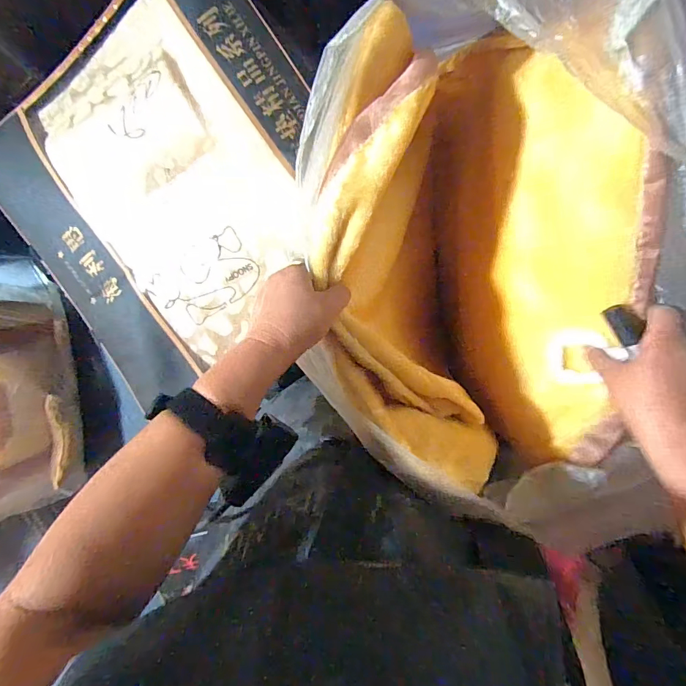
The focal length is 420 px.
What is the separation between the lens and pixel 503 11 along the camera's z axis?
293 mm

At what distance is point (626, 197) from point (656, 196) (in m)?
0.021

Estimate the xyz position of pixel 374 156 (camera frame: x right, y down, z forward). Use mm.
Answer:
(25, -151, 326)

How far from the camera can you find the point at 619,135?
1.107 ft

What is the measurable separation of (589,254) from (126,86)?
2.168 ft

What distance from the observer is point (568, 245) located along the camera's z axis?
15.62 inches

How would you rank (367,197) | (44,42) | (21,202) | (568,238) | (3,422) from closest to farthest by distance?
(367,197) < (568,238) < (44,42) < (21,202) < (3,422)

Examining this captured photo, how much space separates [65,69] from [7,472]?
92.0cm

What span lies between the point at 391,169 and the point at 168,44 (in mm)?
486

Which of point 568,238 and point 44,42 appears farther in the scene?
point 44,42

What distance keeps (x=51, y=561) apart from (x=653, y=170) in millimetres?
492

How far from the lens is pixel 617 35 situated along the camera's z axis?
0.297 meters

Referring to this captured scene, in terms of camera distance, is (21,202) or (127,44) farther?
(21,202)

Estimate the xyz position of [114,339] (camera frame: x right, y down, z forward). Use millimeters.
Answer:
(-376, -8, 674)

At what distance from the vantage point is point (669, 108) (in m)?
0.303

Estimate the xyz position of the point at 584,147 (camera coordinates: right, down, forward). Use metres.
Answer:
(0.211, -0.173, 0.362)

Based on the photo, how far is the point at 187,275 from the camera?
0.635 m

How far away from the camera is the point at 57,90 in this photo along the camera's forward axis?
0.626m

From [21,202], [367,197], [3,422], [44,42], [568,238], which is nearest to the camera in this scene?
[367,197]

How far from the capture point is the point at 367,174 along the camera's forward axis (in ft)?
1.076

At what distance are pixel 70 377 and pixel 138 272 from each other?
652mm

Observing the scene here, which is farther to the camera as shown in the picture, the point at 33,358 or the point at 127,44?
the point at 33,358

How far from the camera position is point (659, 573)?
13.36 inches
